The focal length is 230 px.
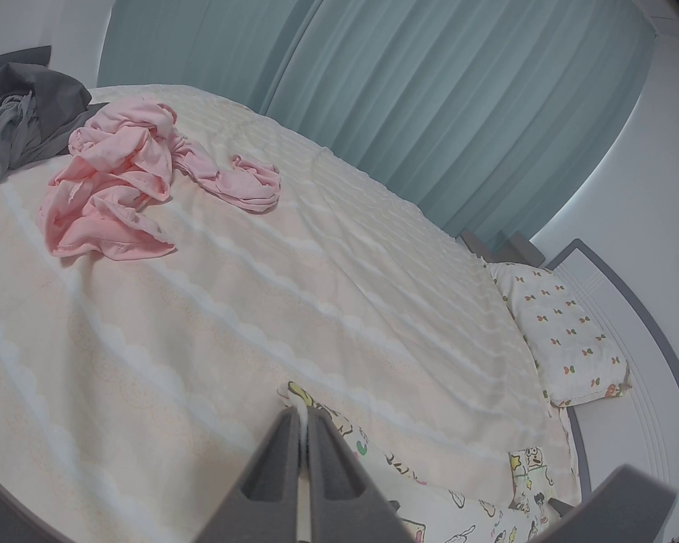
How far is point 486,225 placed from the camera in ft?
4.398

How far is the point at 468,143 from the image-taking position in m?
1.038

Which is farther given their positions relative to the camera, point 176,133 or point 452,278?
point 452,278

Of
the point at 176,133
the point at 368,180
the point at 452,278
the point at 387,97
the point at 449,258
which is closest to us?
the point at 176,133

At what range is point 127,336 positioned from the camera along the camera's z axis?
0.117 metres

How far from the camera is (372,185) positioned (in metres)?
0.828

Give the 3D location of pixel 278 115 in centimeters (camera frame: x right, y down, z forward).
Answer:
(-29.5, -84.0, 108.9)

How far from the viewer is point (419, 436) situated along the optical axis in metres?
0.195

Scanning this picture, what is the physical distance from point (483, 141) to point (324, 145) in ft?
2.670

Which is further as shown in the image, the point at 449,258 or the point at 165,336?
the point at 449,258

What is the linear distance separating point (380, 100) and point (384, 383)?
4.031ft

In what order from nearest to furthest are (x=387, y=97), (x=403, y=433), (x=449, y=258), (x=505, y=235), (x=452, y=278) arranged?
(x=403, y=433) < (x=452, y=278) < (x=449, y=258) < (x=387, y=97) < (x=505, y=235)

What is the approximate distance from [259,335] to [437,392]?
21.8 cm

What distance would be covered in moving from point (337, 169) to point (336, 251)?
0.496 metres

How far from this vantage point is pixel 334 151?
1168mm

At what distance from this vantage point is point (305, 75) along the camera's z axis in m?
0.966

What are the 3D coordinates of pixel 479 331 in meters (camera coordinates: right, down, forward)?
(0.305, 0.124, 0.461)

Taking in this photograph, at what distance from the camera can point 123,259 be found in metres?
0.152

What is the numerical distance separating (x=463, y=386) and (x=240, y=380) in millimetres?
305

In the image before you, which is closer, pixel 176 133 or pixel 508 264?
pixel 176 133

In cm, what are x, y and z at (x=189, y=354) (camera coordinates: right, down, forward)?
(-10.6, 5.9, 13.7)

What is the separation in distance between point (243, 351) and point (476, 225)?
1.545m

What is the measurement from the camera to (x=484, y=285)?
0.742 meters
